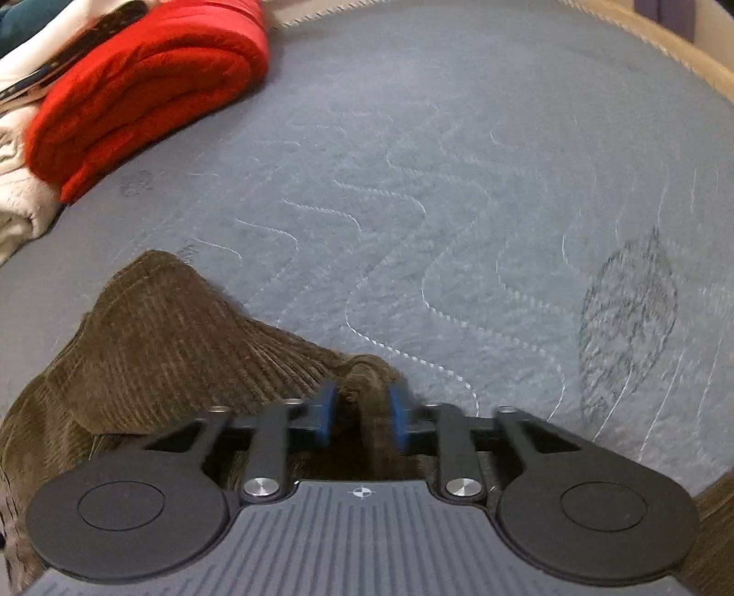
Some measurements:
(1) The spot at pixel column 521, row 103 and the spot at pixel column 344, row 239: which is further from the camera? Answer in a sentence.
Solution: The spot at pixel column 521, row 103, it's more distant.
(2) Along the viewing direction, how far away is the spot at pixel column 315, row 69? Give it in m. Tell me briefly.
Solution: 0.492 m.
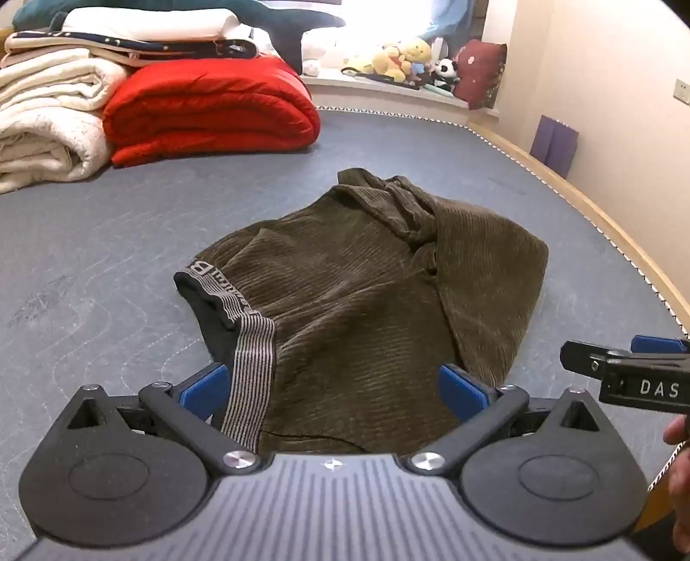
(3) The spot at pixel column 443, row 40 and the spot at pixel column 592, row 196: which is further from the camera? Answer in a sentence.
Solution: The spot at pixel column 443, row 40, it's more distant.
(4) Along the viewing direction, how far away is the spot at pixel column 227, row 51? Give it in m. Tell me briefly.
Solution: 0.653 m.
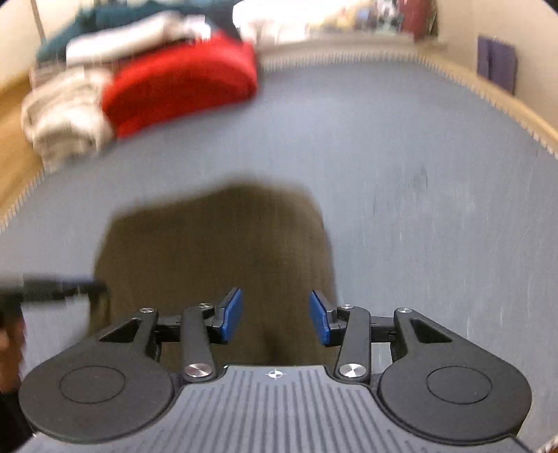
(5) The spot at pixel column 164, row 71 and the spot at pixel column 355, row 198: which is further from the camera? Answer in a sentence.
Solution: The spot at pixel column 164, row 71, it's more distant.
(6) Along the viewing direction, how far away is the spot at pixel column 87, row 70? Give it in m. Tell me briefly.
Solution: 0.703 m.
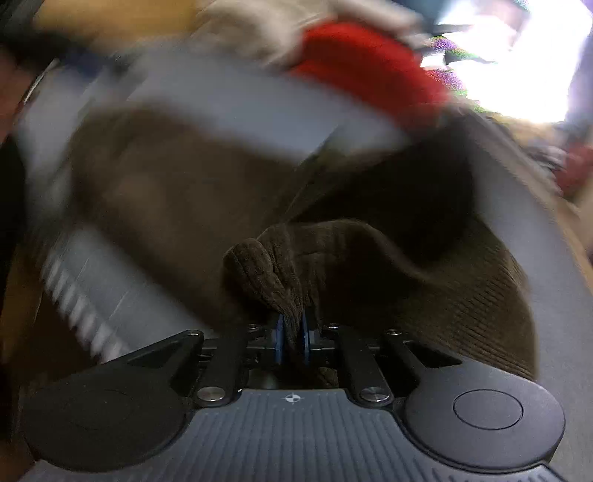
(7) The spot at pixel column 352, row 454 and the spot at pixel column 354, row 124: which is further from the camera? Answer in a sentence.
Solution: The spot at pixel column 354, row 124, it's more distant.
(8) Along the viewing direction, how far away is the spot at pixel column 135, row 52? Give it in m. Tell me briefly.
Solution: 0.736 m.
